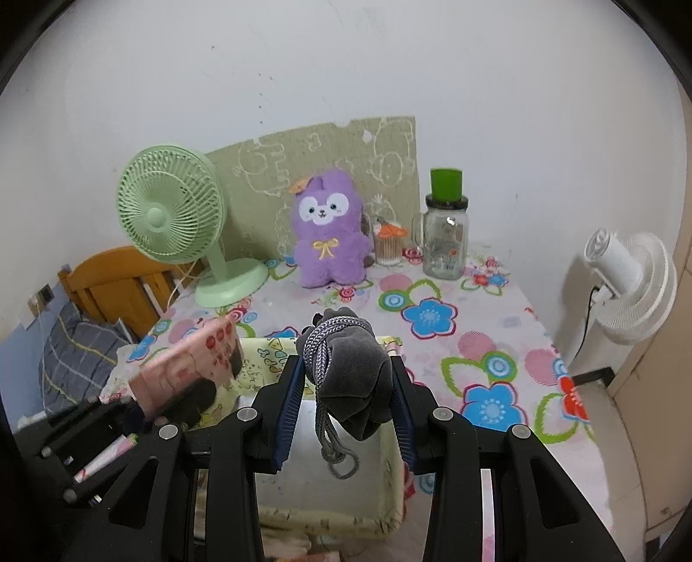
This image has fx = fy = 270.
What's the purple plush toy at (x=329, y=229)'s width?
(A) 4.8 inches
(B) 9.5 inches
(A)
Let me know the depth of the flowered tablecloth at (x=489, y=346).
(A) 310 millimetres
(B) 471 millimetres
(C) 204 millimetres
(A)
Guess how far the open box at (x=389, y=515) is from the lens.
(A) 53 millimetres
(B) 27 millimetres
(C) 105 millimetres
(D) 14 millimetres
(C)
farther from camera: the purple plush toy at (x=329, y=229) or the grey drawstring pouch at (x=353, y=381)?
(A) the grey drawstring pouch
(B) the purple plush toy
(B)
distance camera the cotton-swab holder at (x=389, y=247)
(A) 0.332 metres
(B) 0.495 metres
(B)
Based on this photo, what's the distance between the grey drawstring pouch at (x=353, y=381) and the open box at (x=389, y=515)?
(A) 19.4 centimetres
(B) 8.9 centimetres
(B)
